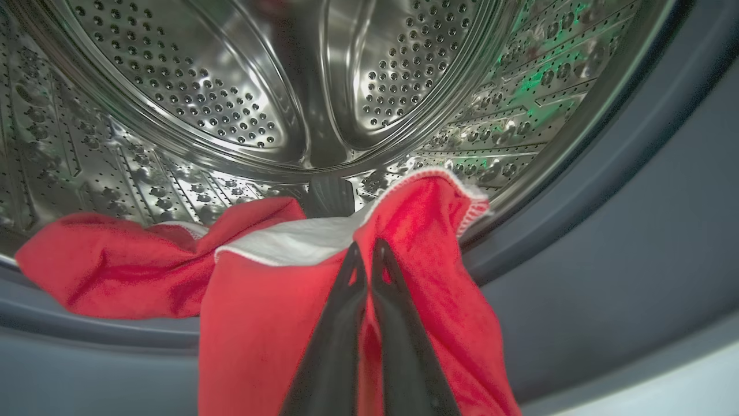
Q1. Say the depth of the spot at pixel (211, 26). Measure in inches.
A1. 12 inches

